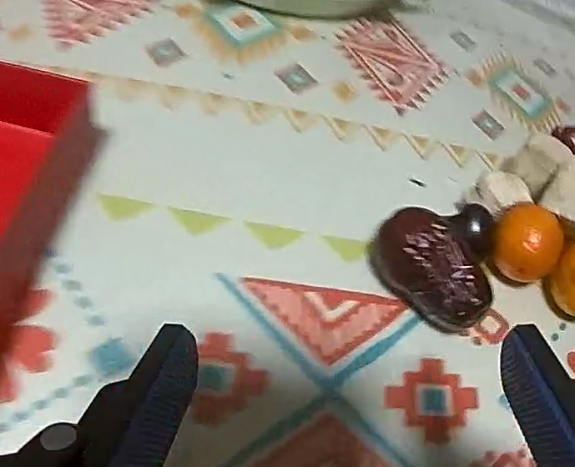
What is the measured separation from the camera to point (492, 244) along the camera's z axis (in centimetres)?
19.6

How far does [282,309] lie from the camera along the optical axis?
0.184 meters

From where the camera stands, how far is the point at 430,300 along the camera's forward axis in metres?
0.177

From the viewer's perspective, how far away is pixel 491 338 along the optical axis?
7.60 inches

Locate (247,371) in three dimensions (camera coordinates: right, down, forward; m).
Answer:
(-0.014, 0.047, 0.168)

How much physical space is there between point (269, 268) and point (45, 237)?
0.085 m

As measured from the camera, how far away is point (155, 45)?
0.831 feet

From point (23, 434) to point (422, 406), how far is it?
0.136 metres

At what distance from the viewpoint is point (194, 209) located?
20.1 centimetres

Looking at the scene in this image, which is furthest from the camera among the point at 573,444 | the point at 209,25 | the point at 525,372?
the point at 209,25

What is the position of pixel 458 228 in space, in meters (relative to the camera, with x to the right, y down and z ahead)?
(0.067, -0.001, 0.192)

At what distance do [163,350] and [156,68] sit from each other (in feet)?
0.594

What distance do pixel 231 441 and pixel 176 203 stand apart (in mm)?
94

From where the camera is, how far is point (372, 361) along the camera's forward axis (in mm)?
179

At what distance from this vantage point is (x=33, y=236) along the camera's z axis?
16.2cm

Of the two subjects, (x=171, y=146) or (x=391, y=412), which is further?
(x=171, y=146)

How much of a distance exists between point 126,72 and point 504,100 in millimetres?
224

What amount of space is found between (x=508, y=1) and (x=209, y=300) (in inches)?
14.72

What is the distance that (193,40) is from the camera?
261 mm

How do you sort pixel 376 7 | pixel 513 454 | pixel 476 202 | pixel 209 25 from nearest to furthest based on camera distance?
1. pixel 513 454
2. pixel 476 202
3. pixel 209 25
4. pixel 376 7

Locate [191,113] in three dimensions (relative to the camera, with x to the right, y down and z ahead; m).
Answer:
(-0.045, -0.055, 0.230)

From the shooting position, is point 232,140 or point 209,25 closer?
point 232,140

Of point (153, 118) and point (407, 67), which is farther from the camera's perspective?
point (407, 67)
